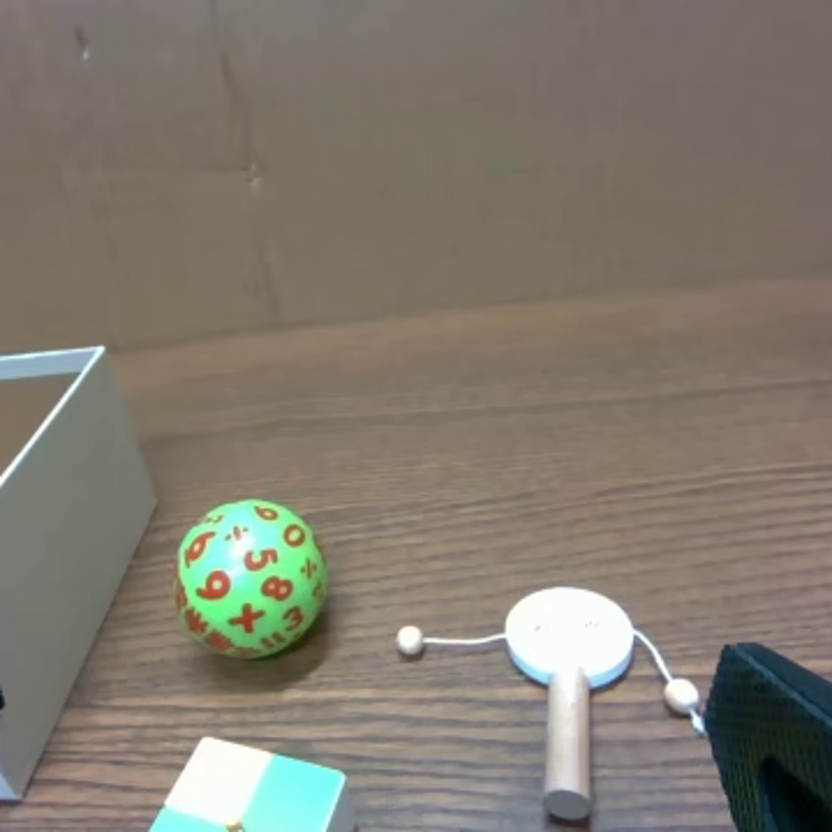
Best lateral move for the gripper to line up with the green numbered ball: left.
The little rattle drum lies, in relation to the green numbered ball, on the right side of it in the image.
